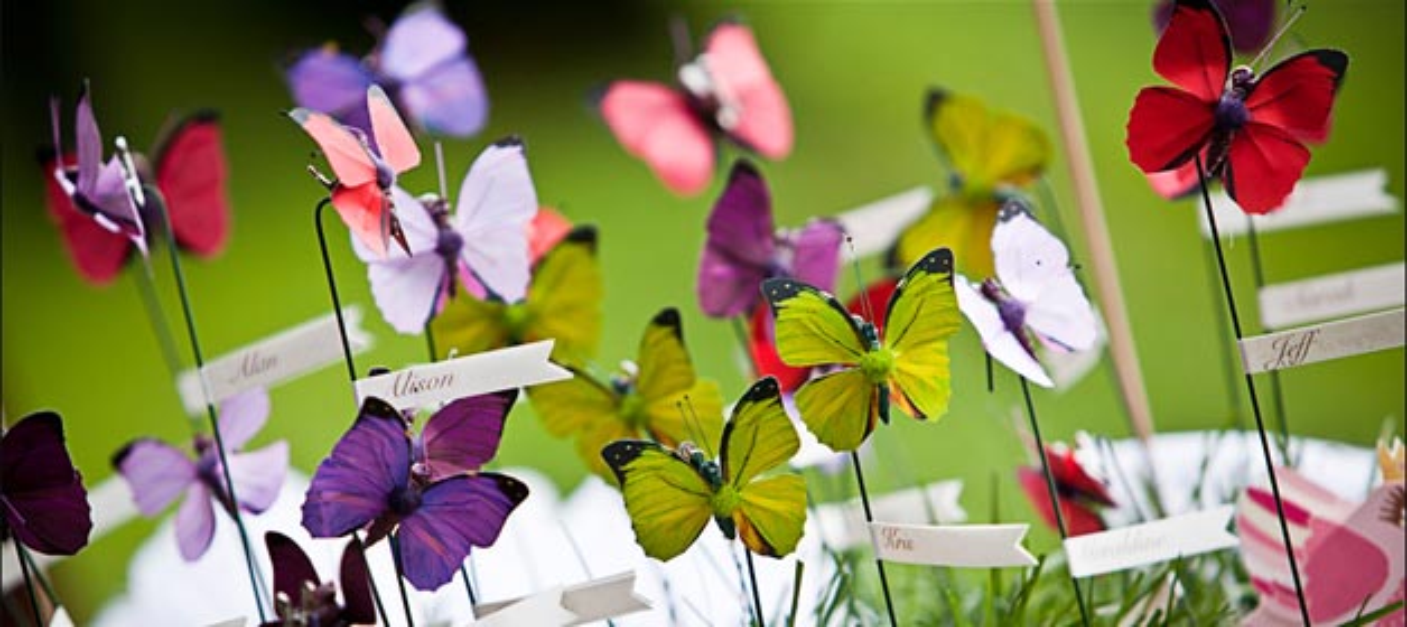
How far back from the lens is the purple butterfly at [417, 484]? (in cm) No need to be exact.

80 centimeters

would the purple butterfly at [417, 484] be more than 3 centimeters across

yes

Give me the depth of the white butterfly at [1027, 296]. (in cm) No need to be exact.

83 centimeters

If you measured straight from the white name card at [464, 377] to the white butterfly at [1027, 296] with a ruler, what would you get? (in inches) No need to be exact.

7 inches

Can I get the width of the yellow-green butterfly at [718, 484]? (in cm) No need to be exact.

6 centimeters

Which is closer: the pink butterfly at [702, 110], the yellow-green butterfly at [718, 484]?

the yellow-green butterfly

